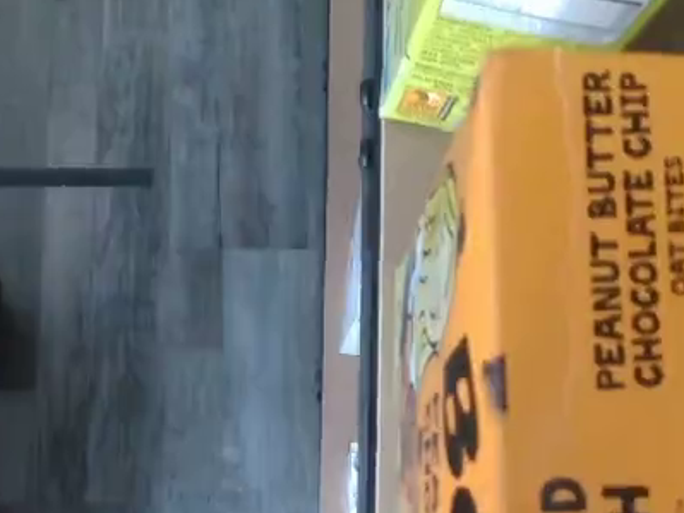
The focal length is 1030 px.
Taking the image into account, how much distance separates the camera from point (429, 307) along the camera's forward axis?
0.202m

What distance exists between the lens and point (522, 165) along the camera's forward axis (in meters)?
0.150

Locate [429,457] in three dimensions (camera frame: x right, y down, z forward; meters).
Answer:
(0.017, 0.038, 0.193)

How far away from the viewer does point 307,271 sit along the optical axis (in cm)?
103.8

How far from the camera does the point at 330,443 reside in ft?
3.038

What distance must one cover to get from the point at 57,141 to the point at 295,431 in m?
0.373

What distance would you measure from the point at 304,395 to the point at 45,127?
0.371 m

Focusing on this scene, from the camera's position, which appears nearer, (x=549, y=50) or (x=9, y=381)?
(x=549, y=50)

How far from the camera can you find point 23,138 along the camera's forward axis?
106.1 cm

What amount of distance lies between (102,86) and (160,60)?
0.064 metres

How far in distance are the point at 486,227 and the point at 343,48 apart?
887 millimetres

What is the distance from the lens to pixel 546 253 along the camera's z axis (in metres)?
0.147

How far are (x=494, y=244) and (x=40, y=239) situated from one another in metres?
0.943

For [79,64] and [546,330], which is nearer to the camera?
[546,330]

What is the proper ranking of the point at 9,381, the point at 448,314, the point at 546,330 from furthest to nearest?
the point at 9,381, the point at 448,314, the point at 546,330

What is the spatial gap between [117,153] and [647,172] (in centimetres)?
95.3

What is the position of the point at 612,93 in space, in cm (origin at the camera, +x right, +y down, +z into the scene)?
(4.0, -2.4, 15.2)

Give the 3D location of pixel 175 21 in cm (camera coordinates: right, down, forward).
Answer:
(-16.9, -23.9, 109.7)

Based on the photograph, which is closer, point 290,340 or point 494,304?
point 494,304

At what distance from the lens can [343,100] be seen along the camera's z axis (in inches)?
39.50

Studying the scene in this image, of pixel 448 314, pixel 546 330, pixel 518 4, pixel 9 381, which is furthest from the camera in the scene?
pixel 9 381

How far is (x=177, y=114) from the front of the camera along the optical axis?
1.072 metres

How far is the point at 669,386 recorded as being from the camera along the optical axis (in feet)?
0.467
